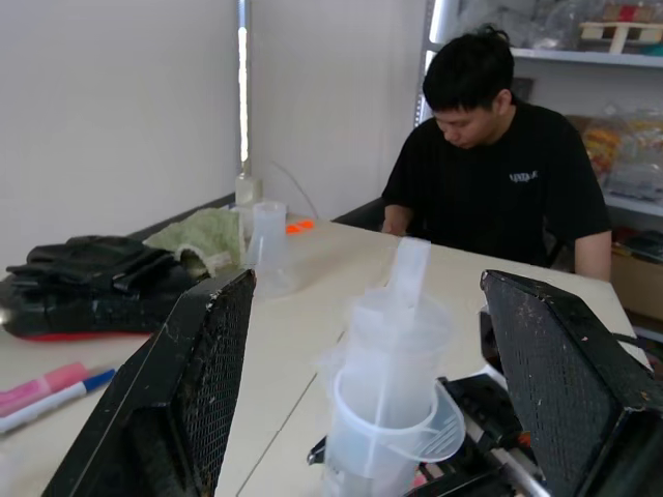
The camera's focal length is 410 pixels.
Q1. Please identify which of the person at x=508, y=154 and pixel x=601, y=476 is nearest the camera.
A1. pixel x=601, y=476

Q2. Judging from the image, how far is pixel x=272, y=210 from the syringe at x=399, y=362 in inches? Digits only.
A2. 18.5

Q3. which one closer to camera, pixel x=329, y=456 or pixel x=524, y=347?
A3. pixel x=524, y=347

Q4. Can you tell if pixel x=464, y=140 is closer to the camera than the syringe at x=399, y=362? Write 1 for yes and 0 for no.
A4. 0

